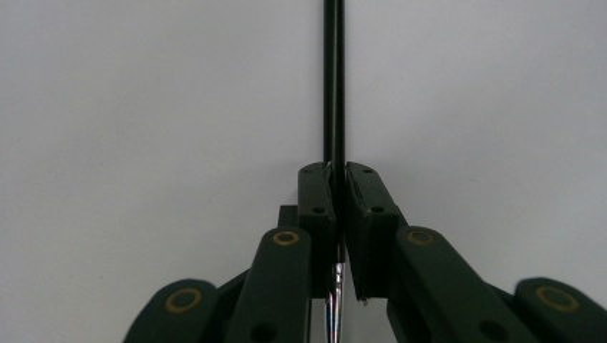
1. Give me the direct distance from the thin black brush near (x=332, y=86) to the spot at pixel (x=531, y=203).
That's roughly 82 mm.
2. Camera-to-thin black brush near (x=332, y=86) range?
About 110 mm.
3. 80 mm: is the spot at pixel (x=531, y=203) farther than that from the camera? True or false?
True
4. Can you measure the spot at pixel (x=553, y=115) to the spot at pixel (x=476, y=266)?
About 61 mm.
